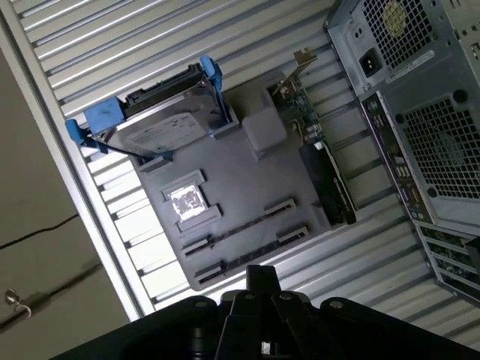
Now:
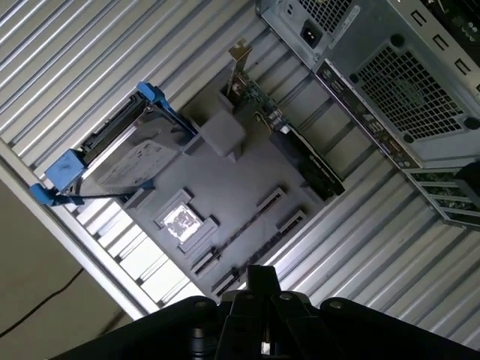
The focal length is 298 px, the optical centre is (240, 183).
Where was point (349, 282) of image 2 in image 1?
hidden
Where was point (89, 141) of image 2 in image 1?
[136, 95]
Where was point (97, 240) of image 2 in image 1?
[100, 192]
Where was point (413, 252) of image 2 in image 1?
[397, 301]
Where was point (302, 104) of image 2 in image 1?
[338, 127]
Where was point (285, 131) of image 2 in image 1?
[318, 147]
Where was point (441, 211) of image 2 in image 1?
[436, 271]
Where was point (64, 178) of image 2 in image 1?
[100, 123]
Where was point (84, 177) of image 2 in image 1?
[119, 128]
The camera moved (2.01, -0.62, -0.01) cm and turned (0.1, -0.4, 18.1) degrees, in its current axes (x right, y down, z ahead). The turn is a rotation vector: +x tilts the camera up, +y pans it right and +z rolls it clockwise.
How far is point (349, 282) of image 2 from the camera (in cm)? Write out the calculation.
Match in image 1: hidden, so can't triangulate
Depth by eye ≈ 37.1 cm
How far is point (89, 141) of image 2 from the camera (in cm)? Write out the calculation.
Match in image 1: (136, 95)
Lens distortion: small
Without the rotation = (136, 95) rotated by (-0.1, 0.4, -18.1) degrees = (116, 132)
Parallax in x = 116 − 89 = 27 px
Pixels from centre = 116 − 240 = -124 px
Depth = (focal length × move right − pixels from centre × move ahead) ÷ parallax = (298 × 2.01 − (-124) × (-0.01)) ÷ 27 = (598.98 − 1.24) ÷ 27 = 597.74 ÷ 27 = 22.1 cm
